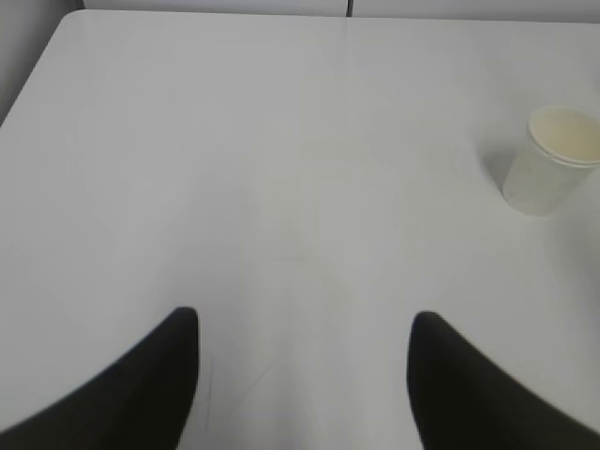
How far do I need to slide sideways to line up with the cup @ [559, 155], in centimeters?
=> 21.0 centimeters right
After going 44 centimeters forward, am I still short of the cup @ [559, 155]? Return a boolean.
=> false
